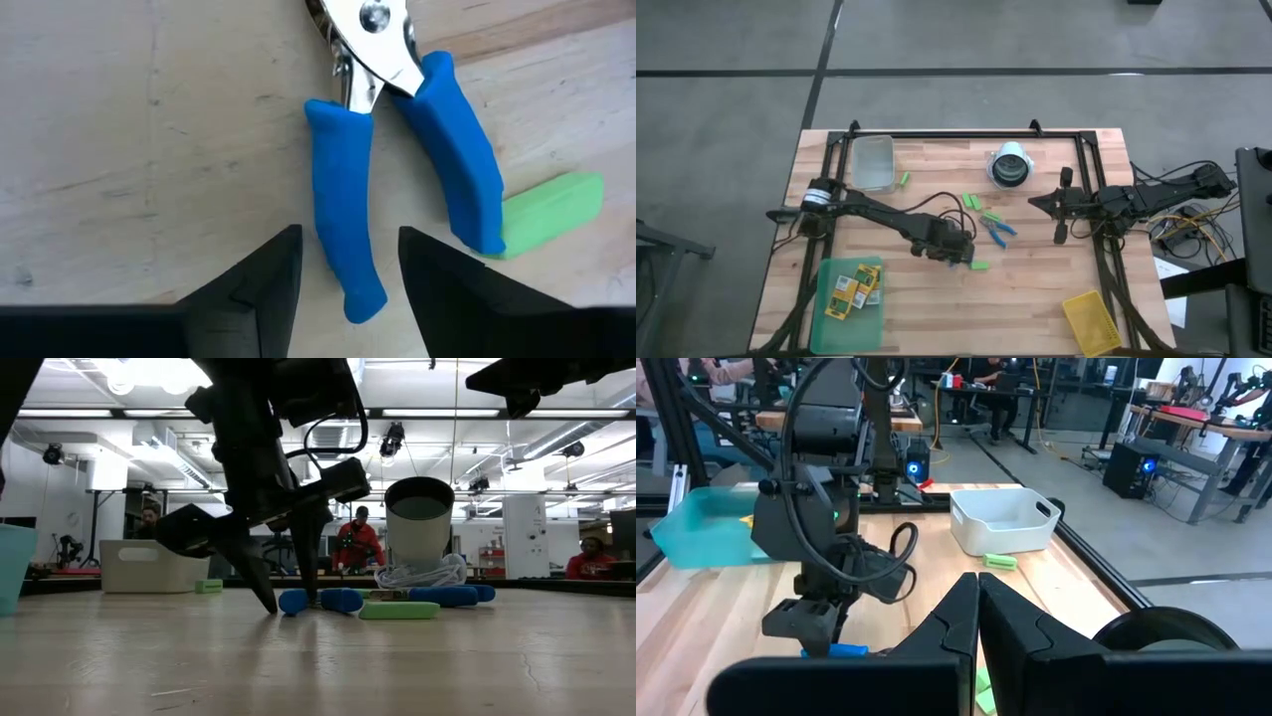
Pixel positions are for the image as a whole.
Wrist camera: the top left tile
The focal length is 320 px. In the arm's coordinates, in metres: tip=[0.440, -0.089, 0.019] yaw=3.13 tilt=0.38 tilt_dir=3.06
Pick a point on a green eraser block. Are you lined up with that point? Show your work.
Green eraser block: pixel (551, 211)
Spot straight below the gripper: (350, 237)
Offset right in the image ≈ 0.086 m
Offset up in the image ≈ -0.001 m
Image right, in the arm's axes = (cos(yaw), sin(yaw)) = (cos(3.13), sin(3.13)) = (-1.000, 0.012)
Image up, in the arm's axes = (-sin(yaw), cos(yaw)) = (-0.012, -1.000)
Move = offset right · image right + offset up · image up = 0.086 · (-1.000, 0.012) + (-0.001) · (-0.012, -1.000) = (-0.086, 0.002) m
Target = tip + move = (0.440, -0.089) + (-0.086, 0.002) = (0.354, -0.087) m
Distance to move = √((-0.086)² + 0.002²) = 0.086 m
Lined up (within 0.02 m)? 0.086 ≥ 0.02, so no
